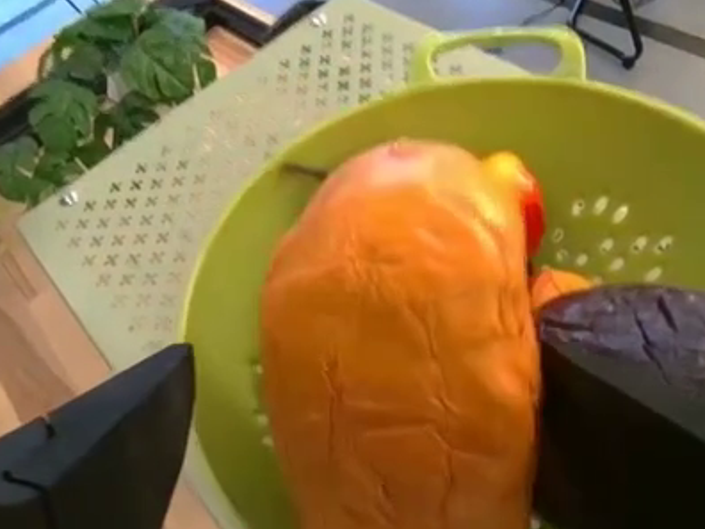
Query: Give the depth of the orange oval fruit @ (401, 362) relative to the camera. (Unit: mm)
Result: 92mm from the camera.
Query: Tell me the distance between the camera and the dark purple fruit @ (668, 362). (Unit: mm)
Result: Looks like 110mm.
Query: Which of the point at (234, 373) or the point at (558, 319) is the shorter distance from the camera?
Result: Looks like the point at (558, 319).
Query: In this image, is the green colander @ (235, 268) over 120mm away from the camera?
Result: Yes.
